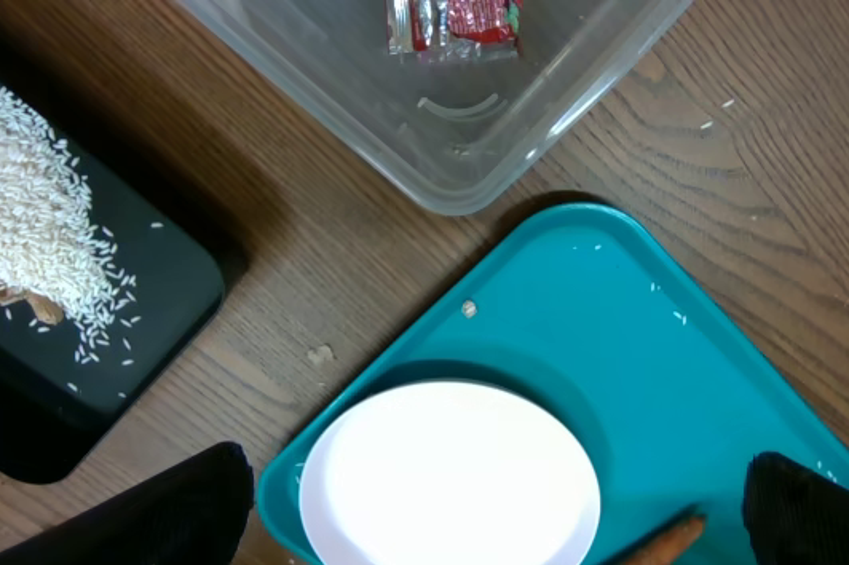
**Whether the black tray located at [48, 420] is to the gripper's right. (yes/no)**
No.

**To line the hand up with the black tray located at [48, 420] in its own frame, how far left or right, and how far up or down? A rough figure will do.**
Left 0.27m; down 0.14m.

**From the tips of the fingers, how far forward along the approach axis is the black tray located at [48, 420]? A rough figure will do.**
0.17m.

